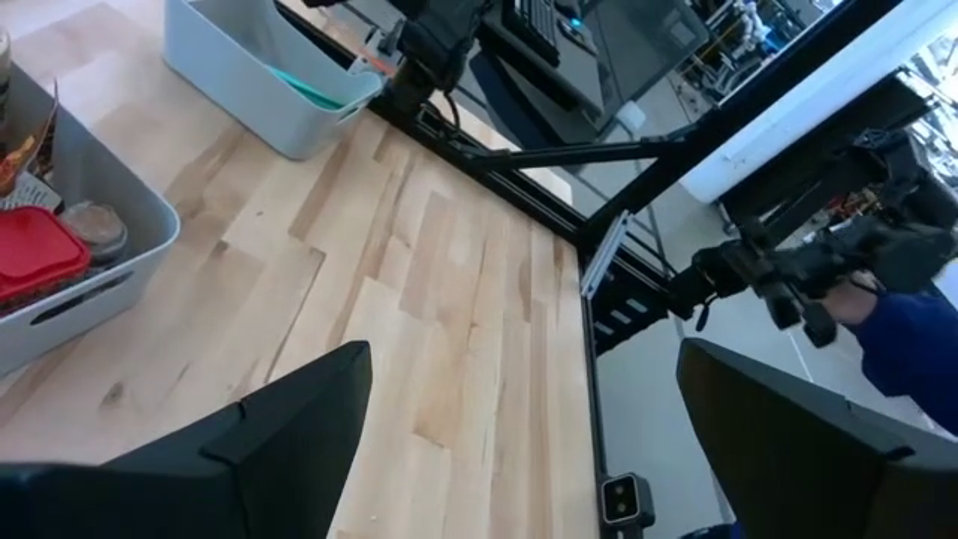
What is the fingertip distance to the red-lidded container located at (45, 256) (inches)? 11.2 inches
